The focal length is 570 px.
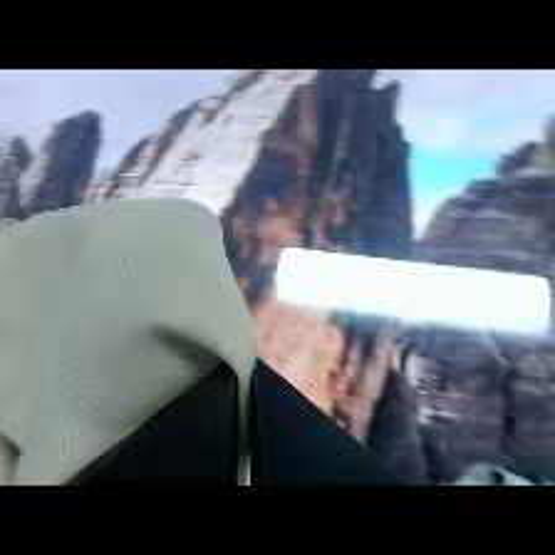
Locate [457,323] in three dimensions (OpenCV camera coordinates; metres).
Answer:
(0.168, 0.011, 0.442)

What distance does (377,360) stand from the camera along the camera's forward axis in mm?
440

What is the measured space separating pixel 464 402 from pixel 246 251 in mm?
209

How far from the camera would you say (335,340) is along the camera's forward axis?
44.9 centimetres

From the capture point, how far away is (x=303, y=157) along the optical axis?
19.75 inches

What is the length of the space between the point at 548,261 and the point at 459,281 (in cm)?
7.0

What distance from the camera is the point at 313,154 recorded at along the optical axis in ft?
1.644

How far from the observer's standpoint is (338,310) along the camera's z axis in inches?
17.94

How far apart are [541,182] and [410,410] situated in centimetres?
22.1

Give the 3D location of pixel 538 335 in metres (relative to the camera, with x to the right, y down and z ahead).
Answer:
(0.226, 0.020, 0.432)

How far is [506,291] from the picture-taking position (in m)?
0.445

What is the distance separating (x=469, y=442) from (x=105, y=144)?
1.324 feet

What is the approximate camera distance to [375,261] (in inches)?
18.31

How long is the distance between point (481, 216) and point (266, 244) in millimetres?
178

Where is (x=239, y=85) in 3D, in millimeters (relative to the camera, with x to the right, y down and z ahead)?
(-2, -211, 532)

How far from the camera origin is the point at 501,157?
479mm

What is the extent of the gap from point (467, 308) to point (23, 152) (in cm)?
42.1

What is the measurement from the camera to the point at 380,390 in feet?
1.420
